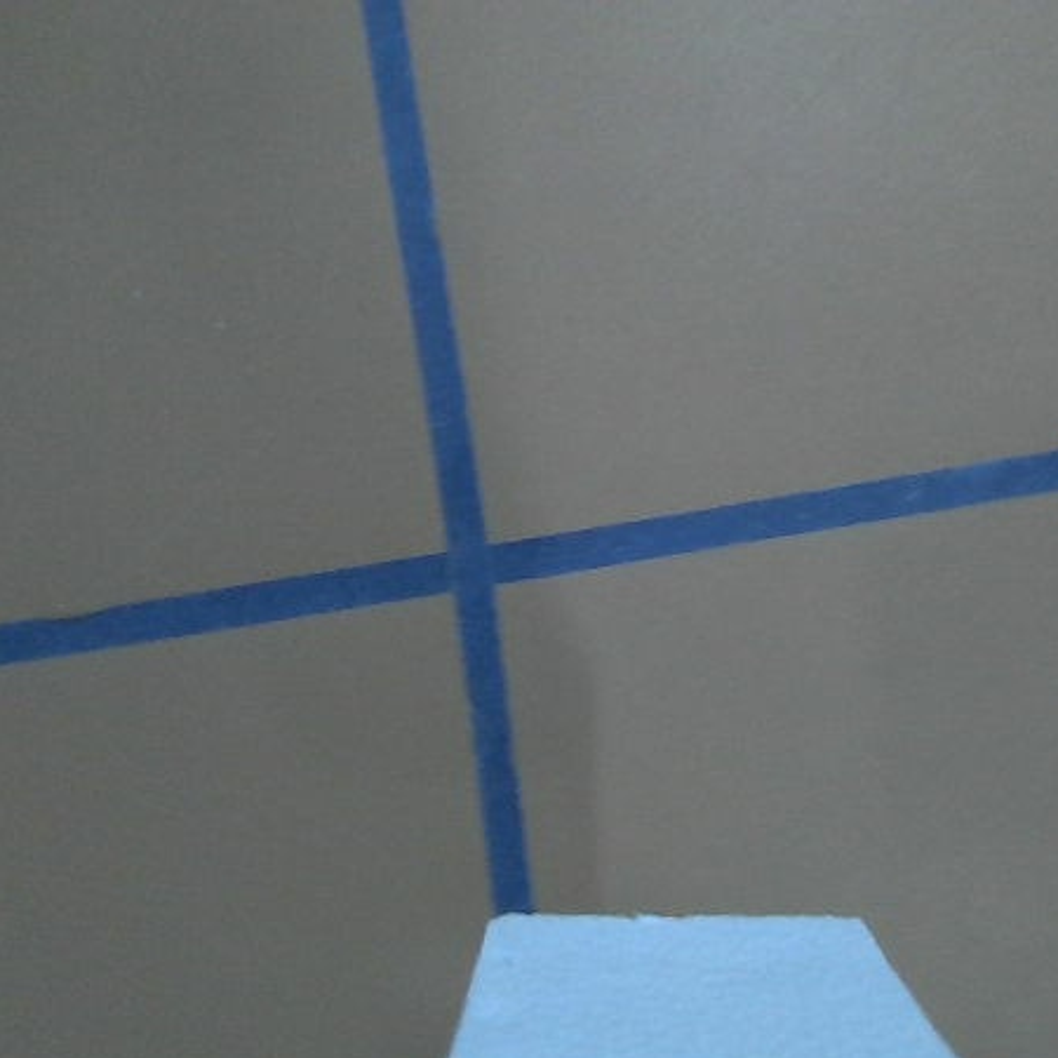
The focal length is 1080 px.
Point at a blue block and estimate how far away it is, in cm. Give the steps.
Location: (600, 1021)
Edges: (461, 1021), (927, 1021)
Size in the image = 927 - 461 = 466 px
Physical size ≈ 5.6 cm
Distance from the camera = focal length * physical size / size in the image = 1080 * 5.6 / 466 = 13.0 cm
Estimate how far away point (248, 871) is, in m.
0.258
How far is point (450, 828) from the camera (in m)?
0.260
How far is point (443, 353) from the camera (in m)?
0.263
